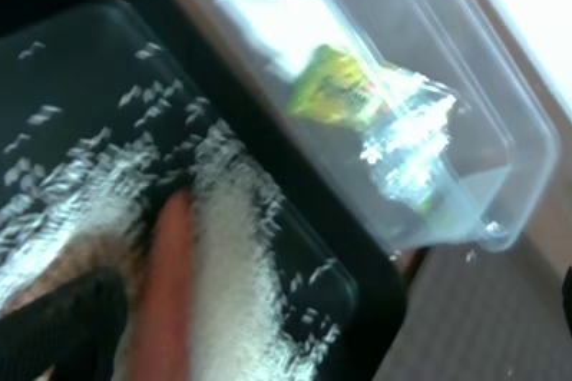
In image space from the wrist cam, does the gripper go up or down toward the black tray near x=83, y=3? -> up
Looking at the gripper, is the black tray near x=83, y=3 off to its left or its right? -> left
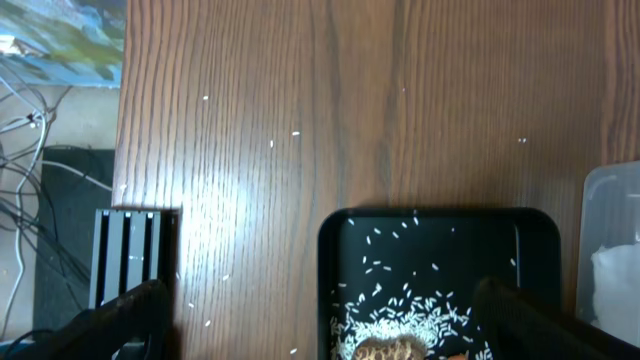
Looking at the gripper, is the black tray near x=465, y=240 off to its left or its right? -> right
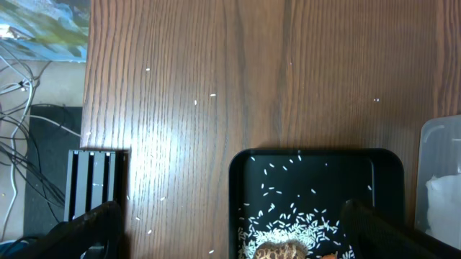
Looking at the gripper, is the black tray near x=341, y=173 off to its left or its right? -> right
